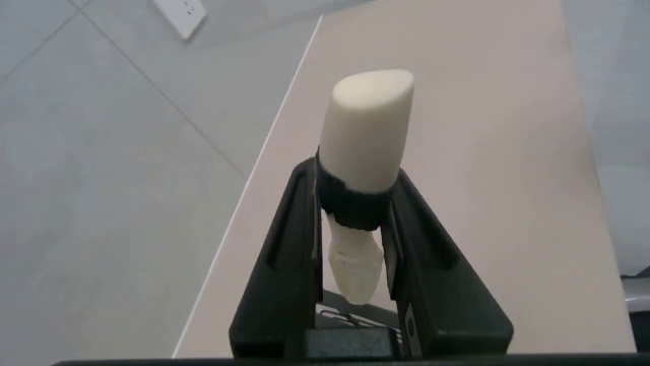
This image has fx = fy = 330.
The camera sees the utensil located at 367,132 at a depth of 7.8 centimetres.
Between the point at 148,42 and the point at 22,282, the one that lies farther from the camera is the point at 148,42.
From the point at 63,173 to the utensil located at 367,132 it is 46.4 centimetres.
